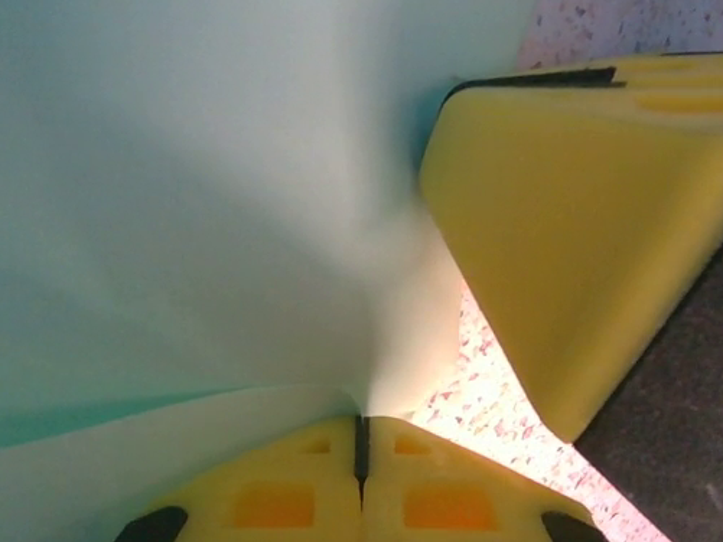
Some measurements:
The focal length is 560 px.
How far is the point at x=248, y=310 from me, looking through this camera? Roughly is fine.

8 cm

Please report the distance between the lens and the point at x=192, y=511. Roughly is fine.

6 cm

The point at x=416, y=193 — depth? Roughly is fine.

8 cm

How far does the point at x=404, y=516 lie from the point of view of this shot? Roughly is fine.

6 cm

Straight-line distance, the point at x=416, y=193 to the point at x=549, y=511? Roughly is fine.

5 cm

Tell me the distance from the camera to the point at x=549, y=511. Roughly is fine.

6 cm

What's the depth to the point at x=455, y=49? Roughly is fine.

8 cm

